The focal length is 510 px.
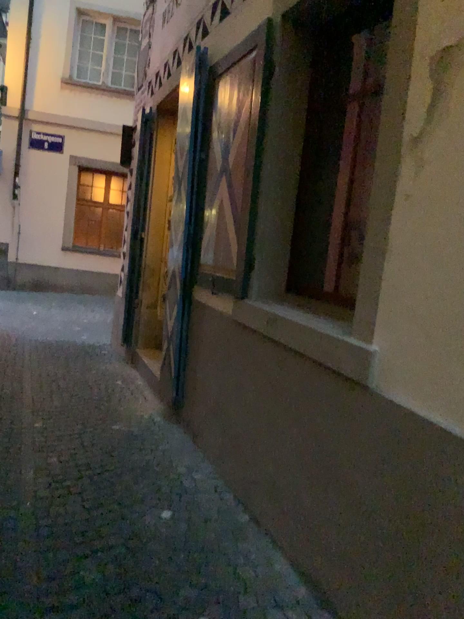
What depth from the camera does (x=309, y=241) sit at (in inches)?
117

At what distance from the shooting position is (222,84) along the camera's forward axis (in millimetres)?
3295

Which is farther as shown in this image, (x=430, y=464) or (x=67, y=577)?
(x=67, y=577)

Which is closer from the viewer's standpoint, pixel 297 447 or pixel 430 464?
pixel 430 464

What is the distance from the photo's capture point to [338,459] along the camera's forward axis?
1990mm

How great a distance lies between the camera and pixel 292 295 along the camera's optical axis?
2885 mm

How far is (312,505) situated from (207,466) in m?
1.14

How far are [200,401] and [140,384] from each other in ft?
5.16

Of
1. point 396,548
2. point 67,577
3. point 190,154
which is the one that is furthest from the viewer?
point 190,154

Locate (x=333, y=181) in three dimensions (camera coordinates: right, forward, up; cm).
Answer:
(53, 266, 63)

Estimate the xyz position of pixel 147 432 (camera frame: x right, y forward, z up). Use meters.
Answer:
(-0.59, 3.65, -0.92)

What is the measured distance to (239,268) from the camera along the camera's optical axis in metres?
2.95

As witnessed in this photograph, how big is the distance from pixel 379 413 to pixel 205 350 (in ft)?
5.94

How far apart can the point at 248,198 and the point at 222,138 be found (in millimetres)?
612

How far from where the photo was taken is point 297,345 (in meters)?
2.35

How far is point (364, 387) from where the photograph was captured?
6.22 feet

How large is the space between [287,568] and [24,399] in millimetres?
2745

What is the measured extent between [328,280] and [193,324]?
135 centimetres

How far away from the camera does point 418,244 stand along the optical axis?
1685 mm

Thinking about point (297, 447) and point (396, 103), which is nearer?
point (396, 103)

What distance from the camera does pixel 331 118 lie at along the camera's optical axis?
9.06 feet

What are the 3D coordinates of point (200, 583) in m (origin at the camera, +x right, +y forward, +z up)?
(-0.12, 2.07, -1.13)

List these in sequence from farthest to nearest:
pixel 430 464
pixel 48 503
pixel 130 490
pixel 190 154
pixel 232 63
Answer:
pixel 190 154, pixel 232 63, pixel 130 490, pixel 48 503, pixel 430 464
